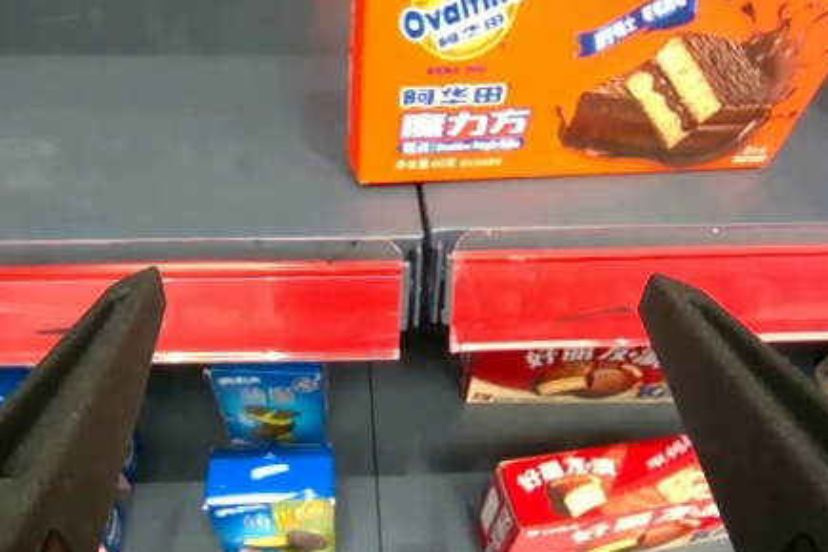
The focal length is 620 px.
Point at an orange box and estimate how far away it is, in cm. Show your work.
Location: (613, 63)
Edges: (353, 76), (827, 76)
Apparent size = 827 - 353 = 474 px
Physical size ~ 17.5 cm
Distance = focal length * physical size / apparent size = 620 * 17.5 / 474 = 22.9 cm
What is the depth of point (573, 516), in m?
0.472
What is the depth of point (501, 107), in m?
0.226
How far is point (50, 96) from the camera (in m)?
0.292
